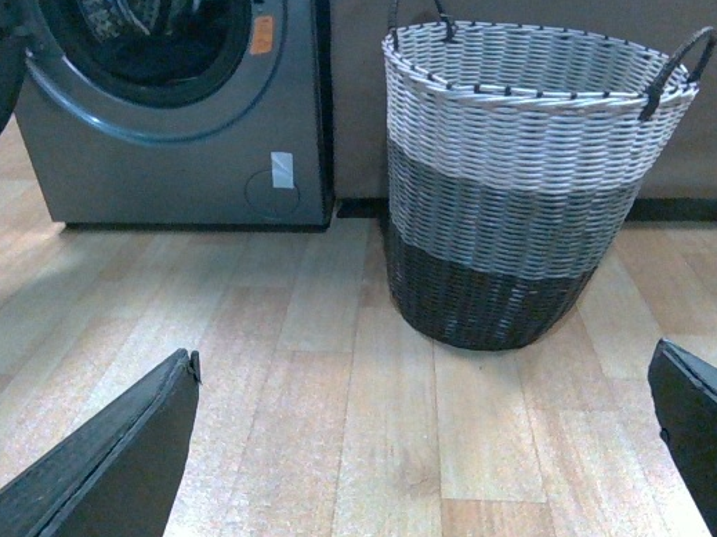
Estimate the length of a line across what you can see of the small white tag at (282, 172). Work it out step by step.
Actual size: about 7.4 cm
Endpoints: (282, 152), (282, 188)
Apparent size = 188 - 152 = 36 px
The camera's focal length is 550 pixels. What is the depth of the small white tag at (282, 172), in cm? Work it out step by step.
Distance from the camera = focal length * actual size / apparent size = 550 * 7.4 / 36 = 113.1 cm
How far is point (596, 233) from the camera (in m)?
0.754
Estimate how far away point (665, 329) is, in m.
0.911
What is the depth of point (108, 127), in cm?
105.6
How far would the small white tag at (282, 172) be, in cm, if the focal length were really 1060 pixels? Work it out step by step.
Distance from the camera = focal length * actual size / apparent size = 1060 * 7.4 / 36 = 217.9 cm
